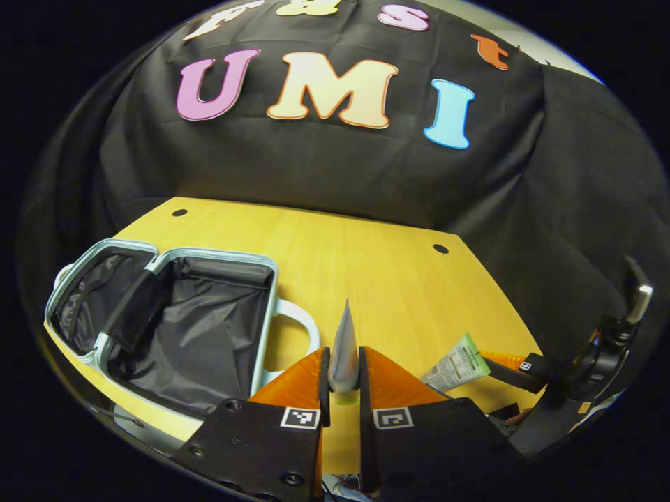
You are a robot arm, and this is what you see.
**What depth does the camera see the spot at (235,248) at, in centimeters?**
Approx. 49.8 centimeters

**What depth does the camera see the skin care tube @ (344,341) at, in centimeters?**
Approx. 11.6 centimeters

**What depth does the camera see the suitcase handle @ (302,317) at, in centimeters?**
Approx. 29.9 centimeters

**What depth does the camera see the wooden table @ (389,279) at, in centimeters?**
Approx. 48.1 centimeters

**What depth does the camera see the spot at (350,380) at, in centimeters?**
Approx. 9.5 centimeters

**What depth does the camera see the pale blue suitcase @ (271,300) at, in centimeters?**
Approx. 28.7 centimeters

